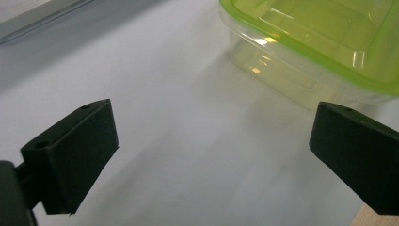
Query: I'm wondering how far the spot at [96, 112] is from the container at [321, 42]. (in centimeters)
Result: 18.3
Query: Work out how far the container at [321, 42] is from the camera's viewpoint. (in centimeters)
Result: 17.3
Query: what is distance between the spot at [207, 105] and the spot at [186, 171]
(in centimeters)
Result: 4.8
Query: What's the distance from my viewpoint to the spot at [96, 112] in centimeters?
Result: 7.6
